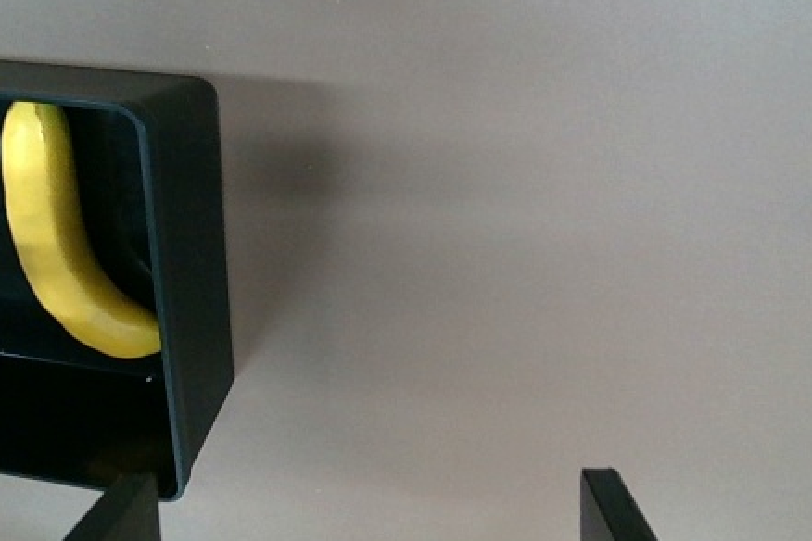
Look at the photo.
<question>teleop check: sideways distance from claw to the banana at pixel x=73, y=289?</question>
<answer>My estimate is 20.5cm to the left.</answer>
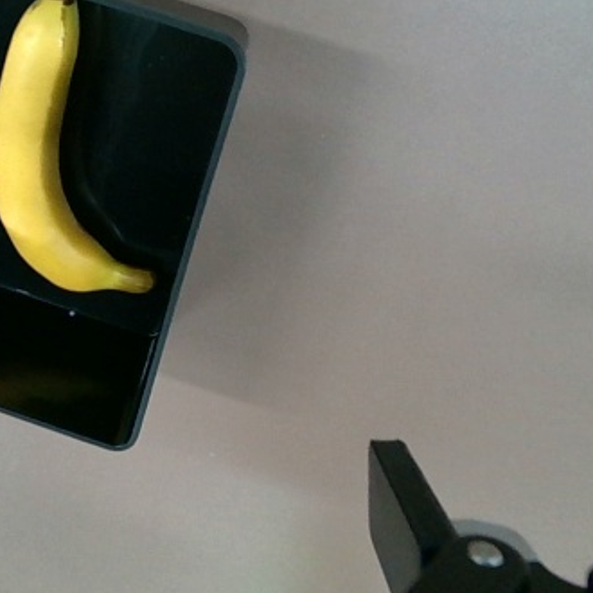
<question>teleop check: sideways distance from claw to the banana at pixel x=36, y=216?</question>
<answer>My estimate is 9.0cm to the left.</answer>
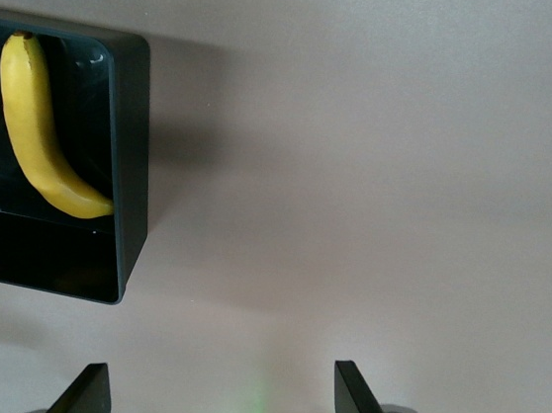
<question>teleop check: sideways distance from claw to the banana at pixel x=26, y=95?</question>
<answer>My estimate is 18.5cm to the left.</answer>
